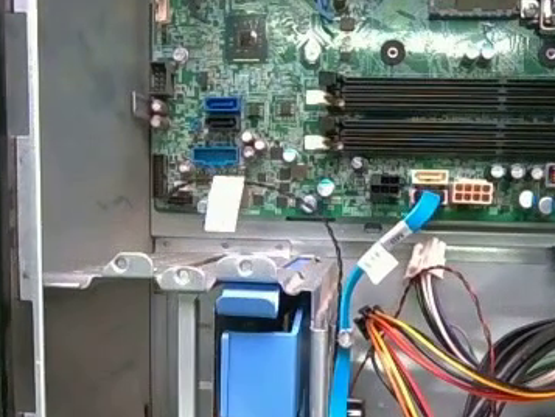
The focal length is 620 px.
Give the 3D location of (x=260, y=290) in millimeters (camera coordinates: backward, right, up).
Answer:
(-173, -5, -23)

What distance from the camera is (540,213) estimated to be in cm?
29.3

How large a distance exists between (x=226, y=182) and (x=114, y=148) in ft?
0.20

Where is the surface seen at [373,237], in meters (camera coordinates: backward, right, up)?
(-0.314, 0.050, -0.015)

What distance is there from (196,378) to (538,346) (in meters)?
0.16

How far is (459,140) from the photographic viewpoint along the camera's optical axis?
295 mm

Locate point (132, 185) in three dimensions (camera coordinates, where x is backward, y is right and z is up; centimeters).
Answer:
(-30.5, -7.0, 1.0)

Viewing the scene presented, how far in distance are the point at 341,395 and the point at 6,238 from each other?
0.14 m

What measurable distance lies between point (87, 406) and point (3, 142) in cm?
12.9

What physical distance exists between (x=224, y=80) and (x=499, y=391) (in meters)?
0.20

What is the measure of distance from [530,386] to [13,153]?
0.683ft

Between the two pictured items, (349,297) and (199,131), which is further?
(199,131)

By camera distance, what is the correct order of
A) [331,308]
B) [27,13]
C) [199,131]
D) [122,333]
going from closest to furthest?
1. [27,13]
2. [331,308]
3. [122,333]
4. [199,131]

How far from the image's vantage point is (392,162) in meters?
0.30

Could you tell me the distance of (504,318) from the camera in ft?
1.01

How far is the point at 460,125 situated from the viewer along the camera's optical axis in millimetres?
295

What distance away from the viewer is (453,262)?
12.17 inches

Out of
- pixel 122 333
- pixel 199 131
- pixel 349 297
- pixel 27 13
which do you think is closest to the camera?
pixel 27 13

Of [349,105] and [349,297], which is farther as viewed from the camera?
[349,105]

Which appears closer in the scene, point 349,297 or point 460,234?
point 349,297

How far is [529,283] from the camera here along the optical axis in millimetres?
305

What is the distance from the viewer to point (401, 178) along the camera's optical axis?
0.30 m

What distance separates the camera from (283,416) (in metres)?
0.17
